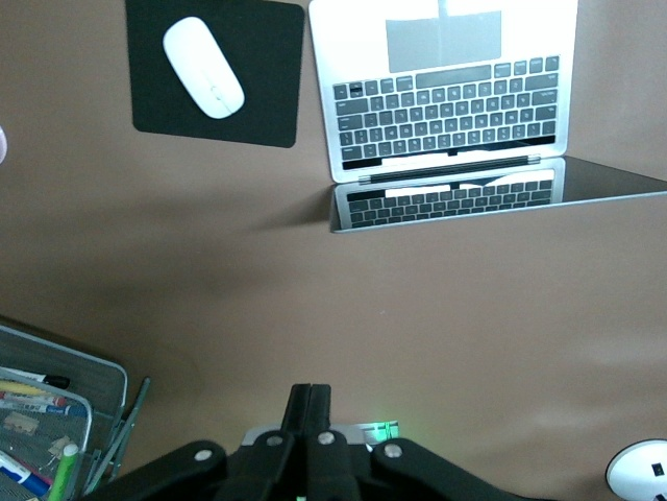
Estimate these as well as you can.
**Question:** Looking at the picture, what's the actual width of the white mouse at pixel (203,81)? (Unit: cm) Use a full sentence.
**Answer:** The white mouse at pixel (203,81) is roughly 5.9 centimetres across.

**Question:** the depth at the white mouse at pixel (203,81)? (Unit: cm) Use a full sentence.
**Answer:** The estimated depth of the white mouse at pixel (203,81) from the camera is 46.7 centimetres.

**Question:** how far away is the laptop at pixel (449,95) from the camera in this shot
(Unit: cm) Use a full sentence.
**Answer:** The laptop at pixel (449,95) has a depth from the camera of 48.9 centimetres.

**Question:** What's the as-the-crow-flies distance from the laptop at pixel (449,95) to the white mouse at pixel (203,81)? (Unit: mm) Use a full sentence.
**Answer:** The actual distance between the laptop at pixel (449,95) and the white mouse at pixel (203,81) is close to 293 millimetres.

